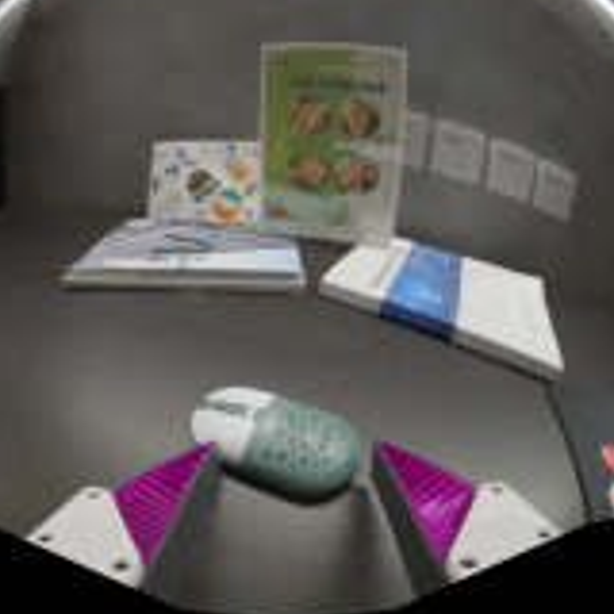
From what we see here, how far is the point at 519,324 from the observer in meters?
0.345

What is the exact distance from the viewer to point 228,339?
0.297 metres

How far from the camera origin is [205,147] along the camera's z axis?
51.8cm

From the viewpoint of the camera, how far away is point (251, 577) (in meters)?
0.125

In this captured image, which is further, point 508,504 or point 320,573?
point 320,573

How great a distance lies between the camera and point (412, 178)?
0.510m

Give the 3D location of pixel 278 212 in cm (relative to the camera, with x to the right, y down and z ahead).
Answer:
(-4.4, -14.8, 51.1)

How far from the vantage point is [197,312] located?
1.075 ft

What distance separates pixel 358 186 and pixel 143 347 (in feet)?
1.190

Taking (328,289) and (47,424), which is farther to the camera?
(328,289)

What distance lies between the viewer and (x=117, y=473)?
0.161m

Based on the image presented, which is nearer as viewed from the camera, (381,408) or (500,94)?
(381,408)

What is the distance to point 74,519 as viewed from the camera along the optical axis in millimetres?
67

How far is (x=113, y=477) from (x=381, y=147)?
1.587ft

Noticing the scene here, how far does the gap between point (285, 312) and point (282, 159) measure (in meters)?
0.259

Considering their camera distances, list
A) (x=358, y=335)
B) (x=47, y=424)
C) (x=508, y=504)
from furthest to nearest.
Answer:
(x=358, y=335)
(x=47, y=424)
(x=508, y=504)

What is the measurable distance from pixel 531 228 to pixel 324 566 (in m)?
0.605

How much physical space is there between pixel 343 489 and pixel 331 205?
403 millimetres

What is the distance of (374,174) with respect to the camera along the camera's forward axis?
453 mm

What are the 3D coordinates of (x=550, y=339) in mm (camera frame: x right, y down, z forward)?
(296, 36, 324)

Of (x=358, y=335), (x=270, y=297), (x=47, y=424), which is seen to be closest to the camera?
(x=47, y=424)

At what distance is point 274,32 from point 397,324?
0.514 metres

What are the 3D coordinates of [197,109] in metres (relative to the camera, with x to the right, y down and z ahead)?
(-0.193, -0.363, 0.512)
